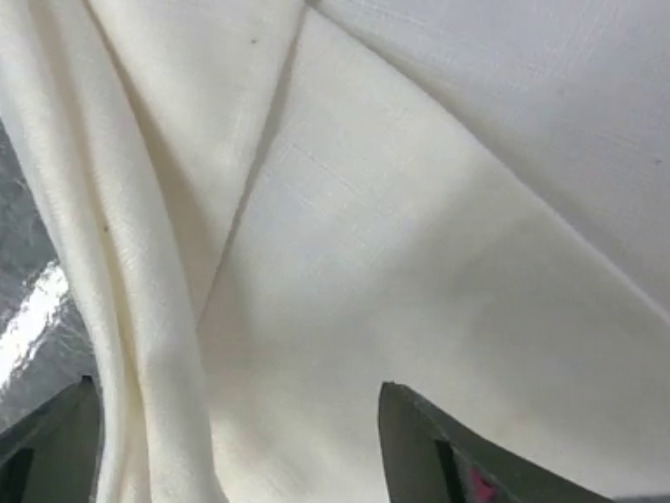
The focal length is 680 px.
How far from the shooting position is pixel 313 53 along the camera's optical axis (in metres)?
0.16

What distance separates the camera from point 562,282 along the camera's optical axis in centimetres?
16.4

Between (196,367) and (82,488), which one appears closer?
(82,488)

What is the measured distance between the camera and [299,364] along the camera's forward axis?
186mm

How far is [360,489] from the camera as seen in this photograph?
0.636 ft

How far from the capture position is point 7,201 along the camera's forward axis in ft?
0.63

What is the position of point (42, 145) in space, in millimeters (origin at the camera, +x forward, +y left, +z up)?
(158, 70, 25)

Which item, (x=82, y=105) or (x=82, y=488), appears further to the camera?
(x=82, y=105)

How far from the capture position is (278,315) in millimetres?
184

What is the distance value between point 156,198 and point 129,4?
48 millimetres

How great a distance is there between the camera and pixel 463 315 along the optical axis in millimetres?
171

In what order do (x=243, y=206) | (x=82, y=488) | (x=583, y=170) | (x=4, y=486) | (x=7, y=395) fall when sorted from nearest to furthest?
(x=4, y=486) → (x=82, y=488) → (x=583, y=170) → (x=243, y=206) → (x=7, y=395)

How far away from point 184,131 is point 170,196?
0.059ft

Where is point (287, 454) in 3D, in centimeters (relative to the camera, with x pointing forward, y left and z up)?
(19.6, 1.4, -6.0)

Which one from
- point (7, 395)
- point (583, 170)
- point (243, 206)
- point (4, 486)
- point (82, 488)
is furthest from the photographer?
point (7, 395)

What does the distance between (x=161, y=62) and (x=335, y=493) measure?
12.8 centimetres

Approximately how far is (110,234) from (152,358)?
1.26 inches

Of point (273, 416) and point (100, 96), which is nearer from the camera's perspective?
point (100, 96)

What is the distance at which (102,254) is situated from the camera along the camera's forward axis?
0.538 ft

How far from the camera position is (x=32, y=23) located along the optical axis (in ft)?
0.51

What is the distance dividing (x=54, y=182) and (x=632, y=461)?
0.512 feet

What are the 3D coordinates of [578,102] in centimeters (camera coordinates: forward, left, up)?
(15.2, -5.0, 3.1)
